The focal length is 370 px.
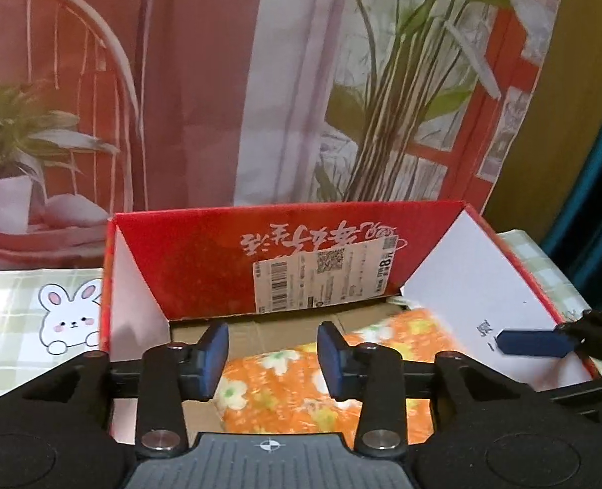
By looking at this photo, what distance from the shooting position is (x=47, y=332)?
0.276 metres

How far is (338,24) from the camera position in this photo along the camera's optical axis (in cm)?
32.7

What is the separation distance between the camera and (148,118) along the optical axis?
351 mm

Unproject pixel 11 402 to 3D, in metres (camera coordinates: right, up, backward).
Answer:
(-0.060, -0.034, -0.056)

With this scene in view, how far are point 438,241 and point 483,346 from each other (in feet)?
0.362

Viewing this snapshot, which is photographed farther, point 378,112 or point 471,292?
point 378,112

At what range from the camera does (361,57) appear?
35.7 cm

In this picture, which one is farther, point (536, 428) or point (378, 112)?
point (378, 112)

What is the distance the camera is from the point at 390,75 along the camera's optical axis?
377 mm

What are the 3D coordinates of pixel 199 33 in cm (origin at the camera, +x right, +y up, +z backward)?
(-9.3, 20.1, -30.4)

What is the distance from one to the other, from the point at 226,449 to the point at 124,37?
1.179 ft

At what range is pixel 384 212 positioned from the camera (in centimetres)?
29.7

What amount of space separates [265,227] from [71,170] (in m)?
0.265

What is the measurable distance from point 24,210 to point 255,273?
327 millimetres

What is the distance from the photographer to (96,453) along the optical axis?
1.99 inches

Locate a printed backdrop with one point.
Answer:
(203, 53)

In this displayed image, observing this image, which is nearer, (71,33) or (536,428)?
(536,428)

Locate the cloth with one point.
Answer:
(318, 383)

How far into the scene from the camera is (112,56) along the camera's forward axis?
0.294m
